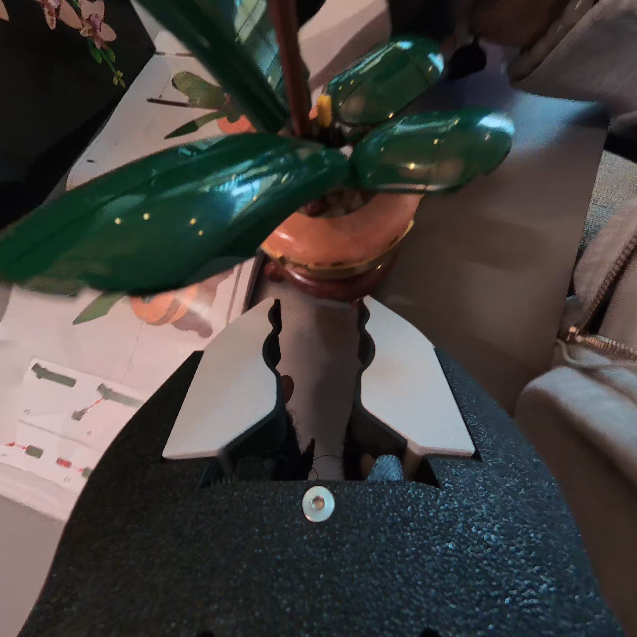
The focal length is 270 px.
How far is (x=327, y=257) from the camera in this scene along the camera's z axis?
10.1 cm

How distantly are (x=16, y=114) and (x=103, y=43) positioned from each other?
90 millimetres

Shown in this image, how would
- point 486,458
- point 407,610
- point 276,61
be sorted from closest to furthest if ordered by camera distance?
point 407,610 → point 486,458 → point 276,61

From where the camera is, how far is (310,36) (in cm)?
11.6

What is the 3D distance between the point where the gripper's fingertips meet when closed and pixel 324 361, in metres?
0.041

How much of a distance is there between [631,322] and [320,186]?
0.178m

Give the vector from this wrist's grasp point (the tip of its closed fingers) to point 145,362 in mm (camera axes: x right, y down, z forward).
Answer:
(-113, 38, 30)

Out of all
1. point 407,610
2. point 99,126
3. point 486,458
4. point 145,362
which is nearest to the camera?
point 407,610

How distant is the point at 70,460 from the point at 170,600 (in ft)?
0.609

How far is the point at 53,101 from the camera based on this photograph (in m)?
0.200

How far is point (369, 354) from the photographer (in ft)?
0.316

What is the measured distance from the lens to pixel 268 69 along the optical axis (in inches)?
3.17

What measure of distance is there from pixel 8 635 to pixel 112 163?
304 millimetres

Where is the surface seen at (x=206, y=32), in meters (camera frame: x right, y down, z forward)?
(-0.028, -0.072, 0.067)

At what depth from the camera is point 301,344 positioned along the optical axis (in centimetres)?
16.9

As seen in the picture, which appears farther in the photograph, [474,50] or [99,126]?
[99,126]

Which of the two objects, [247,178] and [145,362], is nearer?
[247,178]

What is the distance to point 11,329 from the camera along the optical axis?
0.190m

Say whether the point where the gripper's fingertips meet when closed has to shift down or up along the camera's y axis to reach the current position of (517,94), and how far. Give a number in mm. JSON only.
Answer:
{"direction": "up", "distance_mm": 158}

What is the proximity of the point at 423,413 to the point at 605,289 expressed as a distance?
15.3cm

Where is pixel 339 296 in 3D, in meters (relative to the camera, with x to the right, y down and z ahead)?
(0.011, -0.011, 0.136)

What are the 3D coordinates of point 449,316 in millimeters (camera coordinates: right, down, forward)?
(80, -2, 164)

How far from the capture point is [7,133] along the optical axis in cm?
18.5

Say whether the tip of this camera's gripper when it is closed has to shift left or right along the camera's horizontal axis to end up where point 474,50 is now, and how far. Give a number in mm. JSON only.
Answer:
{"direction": "right", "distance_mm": 102}

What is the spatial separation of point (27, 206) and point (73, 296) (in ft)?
0.310

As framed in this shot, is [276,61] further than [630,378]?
No

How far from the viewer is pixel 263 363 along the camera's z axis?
0.285ft
